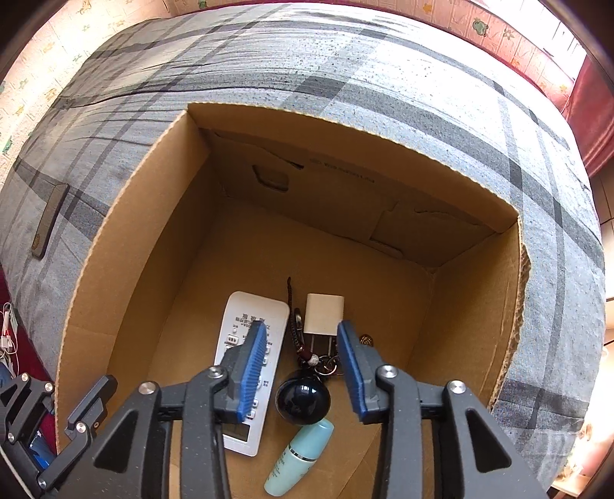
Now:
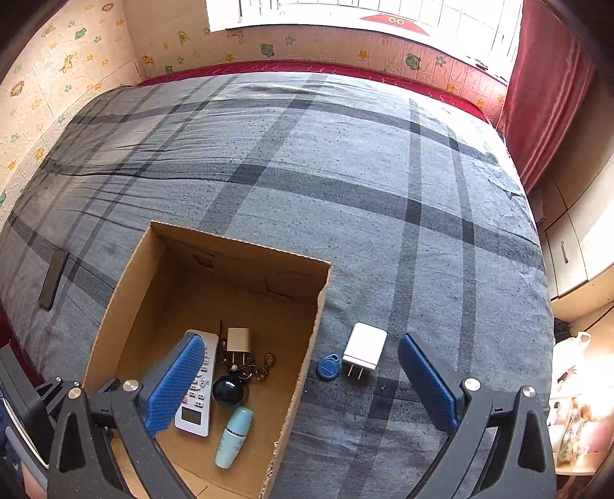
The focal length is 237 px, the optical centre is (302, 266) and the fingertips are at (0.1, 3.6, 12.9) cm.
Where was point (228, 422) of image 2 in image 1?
[293, 441]
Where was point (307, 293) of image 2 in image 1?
[432, 246]
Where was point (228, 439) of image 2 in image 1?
[290, 463]
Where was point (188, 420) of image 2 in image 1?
[230, 434]
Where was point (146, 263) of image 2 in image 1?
[168, 173]
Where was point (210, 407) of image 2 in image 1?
[265, 419]
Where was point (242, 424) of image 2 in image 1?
[316, 445]
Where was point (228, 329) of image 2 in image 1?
[308, 295]
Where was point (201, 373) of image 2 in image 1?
[262, 368]
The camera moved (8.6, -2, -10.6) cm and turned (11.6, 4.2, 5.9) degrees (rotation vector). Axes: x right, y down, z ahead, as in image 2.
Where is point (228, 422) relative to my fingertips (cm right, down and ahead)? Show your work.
Match in image 1: (293, 441)
Lens distortion: significant, but it mostly cancels in the depth
Without the rotation = (293, 441) rotated by (-11.6, -4.2, -5.9) degrees = (297, 531)
Disparity in y = 531 - 422 = 109 px
Pixels from centre = 531 - 266 = 265 px
Depth = (focal length · move down - pixels from centre · move ahead) / disparity = (237 · (-2) - 265 · (-10.6)) / 109 = (-474 - (-2809)) / 109 = 2335 / 109 = 21.4 cm
Right of the camera ≈ -8.3 cm
Down from the camera ≈ 17.6 cm
From the fingertips = (right, down, depth) - fingertips = (-8.3, 17.6, 21.4) - (0.1, 3.6, 12.9) = (-8.4, 14.0, 8.5) cm
Is that point where the fingertips would close? no
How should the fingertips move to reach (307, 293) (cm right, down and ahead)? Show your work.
Match in image 1: (432, 246)
Lens distortion: too large to triangulate
Estimated depth ≈ 26.7 cm
Right of the camera = (x - centre x) · depth / focal length = (307 - 302) · 26.7 / 237 = 0.6 cm
Down from the camera = (y - centre y) · depth / focal length = (293 - 266) · 26.7 / 237 = 3.0 cm
From the fingertips = (right, down, depth) - fingertips = (0.6, 3.0, 26.7) - (0.1, 3.6, 12.9) = (0.5, -0.6, 13.8) cm
Is that point where the fingertips would close? no
